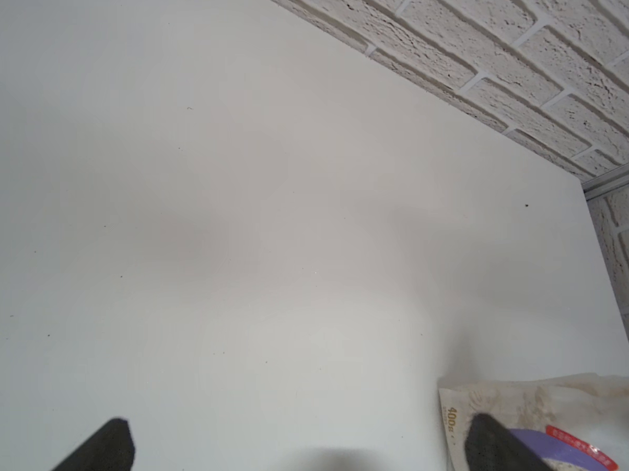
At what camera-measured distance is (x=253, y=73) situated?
39.0cm

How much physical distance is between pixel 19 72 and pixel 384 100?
1.325ft

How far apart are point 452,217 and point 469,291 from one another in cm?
9.3

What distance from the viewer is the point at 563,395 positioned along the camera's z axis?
287 millimetres

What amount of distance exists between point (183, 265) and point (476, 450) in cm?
24.5

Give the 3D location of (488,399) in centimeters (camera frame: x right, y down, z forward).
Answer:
(15.9, 14.0, 33.2)

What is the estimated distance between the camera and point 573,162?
2.272 feet

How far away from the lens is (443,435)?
1.158 ft

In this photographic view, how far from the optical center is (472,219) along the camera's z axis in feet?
1.620

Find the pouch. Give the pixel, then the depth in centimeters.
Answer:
(570, 410), 27.7 centimeters

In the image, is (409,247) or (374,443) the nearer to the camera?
(374,443)

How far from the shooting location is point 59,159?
265mm

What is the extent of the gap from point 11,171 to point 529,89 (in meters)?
0.658

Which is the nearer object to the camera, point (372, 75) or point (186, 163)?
point (186, 163)

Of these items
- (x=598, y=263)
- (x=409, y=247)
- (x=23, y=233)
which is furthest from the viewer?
(x=598, y=263)

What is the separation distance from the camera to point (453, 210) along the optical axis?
48.0 centimetres

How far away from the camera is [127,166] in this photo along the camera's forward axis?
288 mm

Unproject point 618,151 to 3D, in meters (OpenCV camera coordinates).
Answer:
(0.562, -0.148, 0.663)
